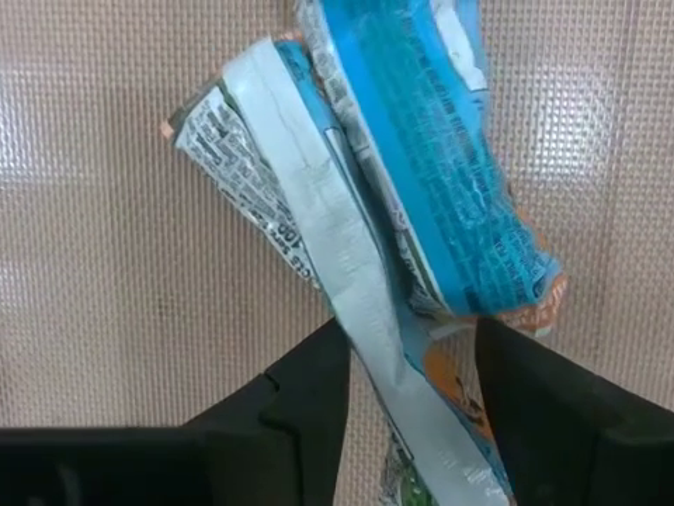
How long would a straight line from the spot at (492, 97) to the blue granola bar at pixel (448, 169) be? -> ~0.033 m
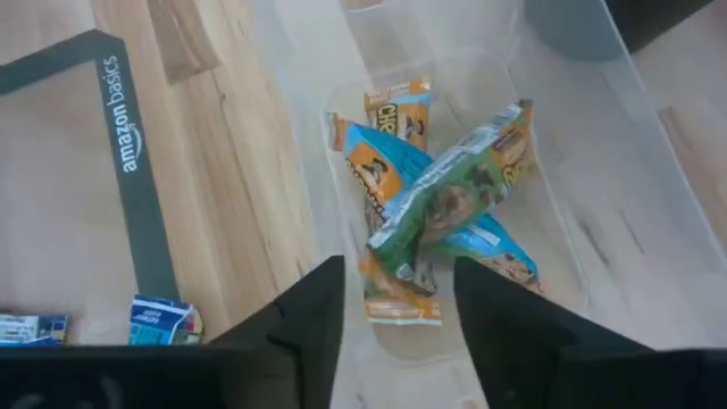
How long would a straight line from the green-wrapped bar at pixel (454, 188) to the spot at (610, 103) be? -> ~0.132 m
